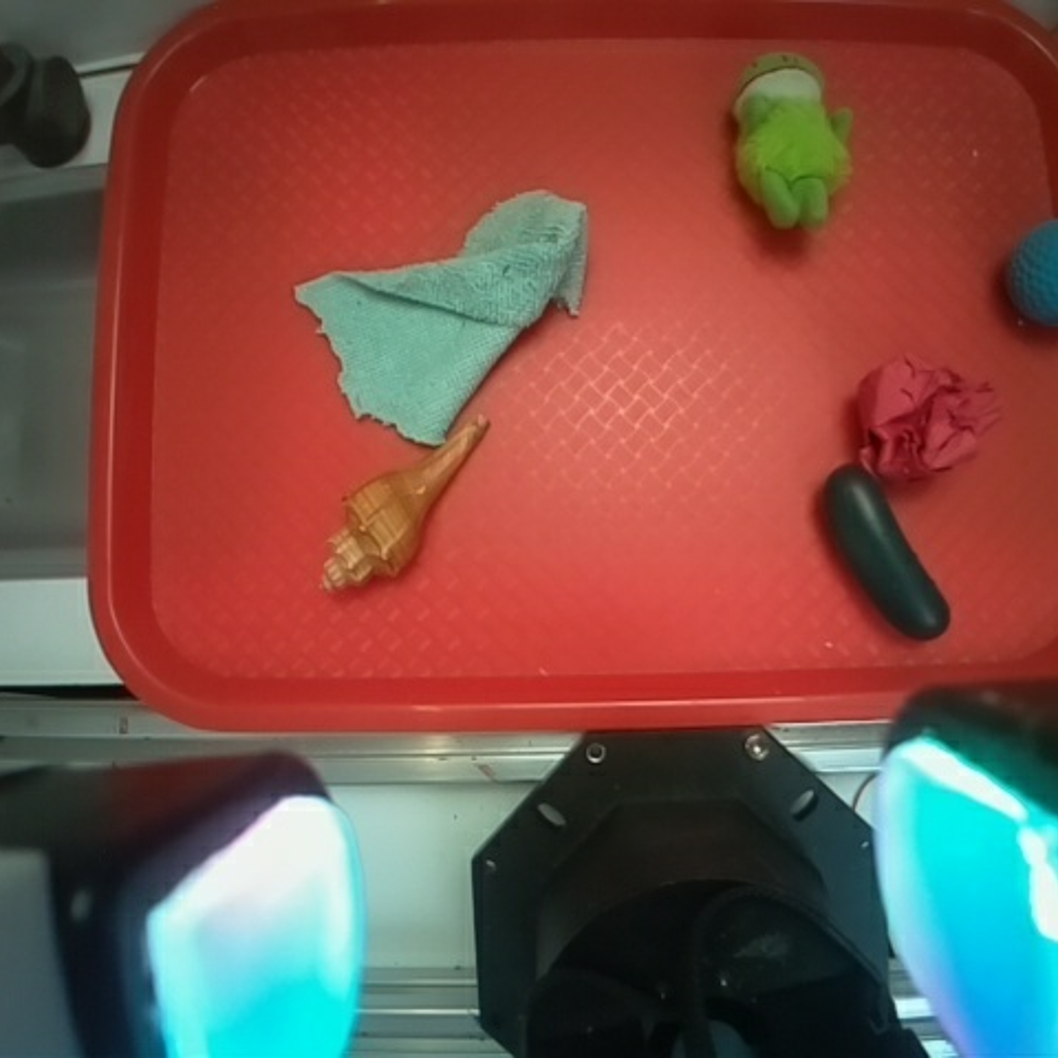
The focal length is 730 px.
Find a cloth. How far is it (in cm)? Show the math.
Location: (441, 316)
Opposite edges: (340, 376), (583, 277)
Size in the image = √((583 - 340)² + (376 - 277)²) = 262 px
True size ≈ 10.2 cm
Distance = focal length × true size / size in the image = 730 × 10.2 / 262 = 28.4 cm
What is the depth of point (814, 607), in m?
0.28
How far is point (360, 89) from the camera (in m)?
0.29
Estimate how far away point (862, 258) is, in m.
0.29
